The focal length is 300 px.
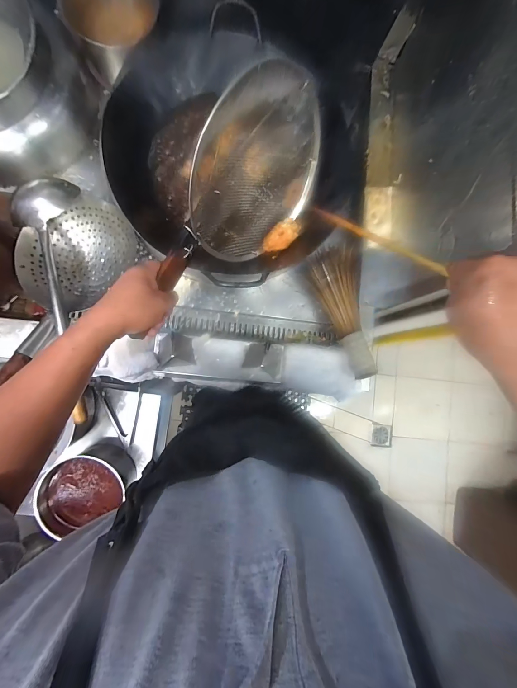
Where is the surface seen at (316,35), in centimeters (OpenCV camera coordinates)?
(10.0, -53.2, 51.2)

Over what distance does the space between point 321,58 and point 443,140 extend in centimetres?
26.4

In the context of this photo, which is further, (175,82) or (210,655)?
(175,82)

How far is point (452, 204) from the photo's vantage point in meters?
0.468

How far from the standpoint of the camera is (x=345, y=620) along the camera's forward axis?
17.0 centimetres

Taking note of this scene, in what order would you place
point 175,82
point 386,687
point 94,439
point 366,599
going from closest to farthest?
point 386,687
point 366,599
point 175,82
point 94,439

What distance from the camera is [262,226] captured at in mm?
566

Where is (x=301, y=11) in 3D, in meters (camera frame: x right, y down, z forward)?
(0.072, -0.556, 0.496)

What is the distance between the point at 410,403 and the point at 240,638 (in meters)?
1.612

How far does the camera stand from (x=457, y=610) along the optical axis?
17.4cm

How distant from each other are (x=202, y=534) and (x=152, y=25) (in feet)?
2.845

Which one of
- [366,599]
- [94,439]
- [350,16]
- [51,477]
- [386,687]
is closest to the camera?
[386,687]

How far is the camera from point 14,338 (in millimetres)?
568

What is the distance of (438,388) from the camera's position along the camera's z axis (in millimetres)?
1462

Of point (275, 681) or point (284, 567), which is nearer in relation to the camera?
point (275, 681)

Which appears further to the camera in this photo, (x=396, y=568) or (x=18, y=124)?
(x=18, y=124)

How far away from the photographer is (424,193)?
0.538 m

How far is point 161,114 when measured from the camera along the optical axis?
0.563 m

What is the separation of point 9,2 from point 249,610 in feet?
3.000

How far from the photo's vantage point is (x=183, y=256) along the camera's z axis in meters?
0.425

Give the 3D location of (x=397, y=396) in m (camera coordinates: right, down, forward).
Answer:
(0.727, 0.273, 1.551)

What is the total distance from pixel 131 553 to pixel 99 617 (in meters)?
0.038

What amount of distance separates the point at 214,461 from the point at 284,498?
0.253 feet
